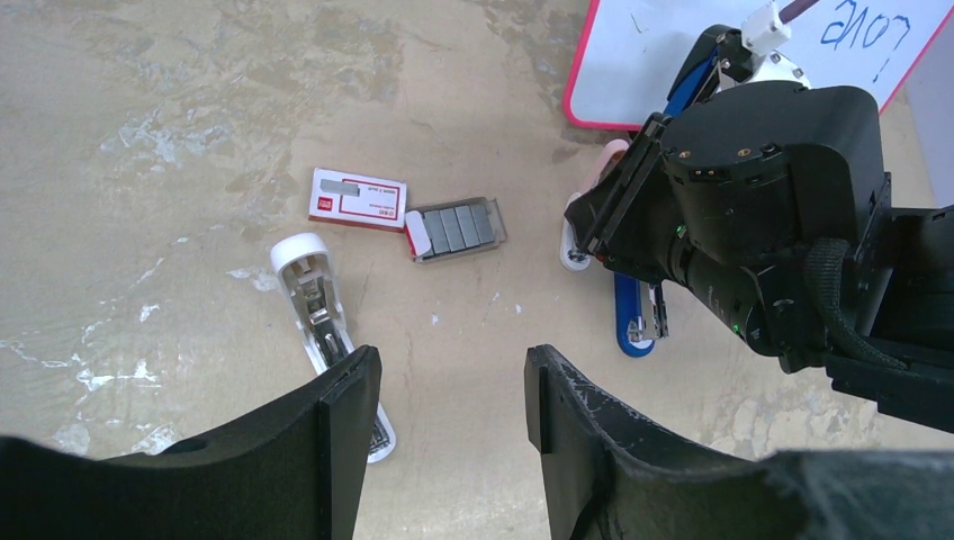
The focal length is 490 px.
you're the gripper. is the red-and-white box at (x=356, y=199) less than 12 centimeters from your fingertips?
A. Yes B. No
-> B
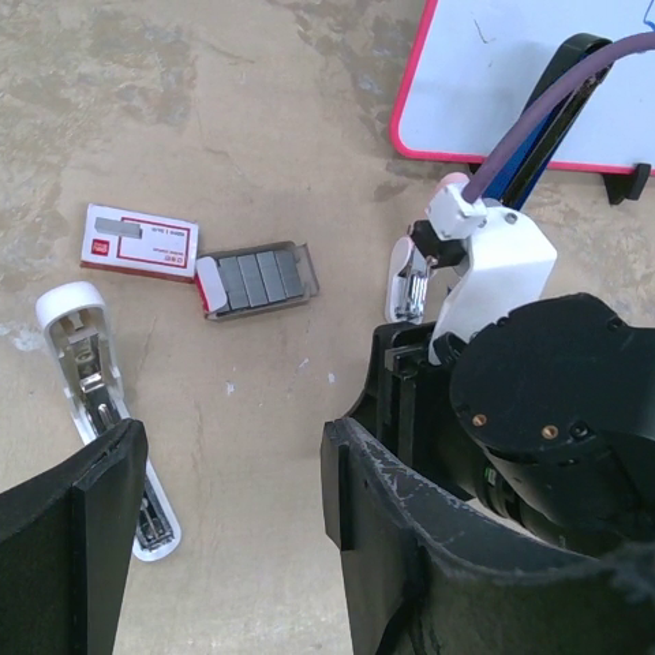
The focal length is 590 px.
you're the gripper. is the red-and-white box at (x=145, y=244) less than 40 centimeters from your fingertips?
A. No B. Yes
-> B
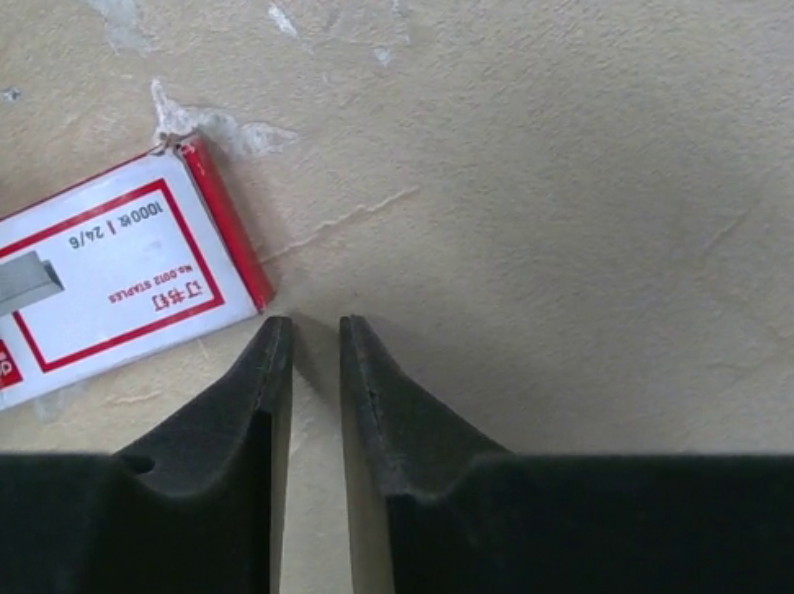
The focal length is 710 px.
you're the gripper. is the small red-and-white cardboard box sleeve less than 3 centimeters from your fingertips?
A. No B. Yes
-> A
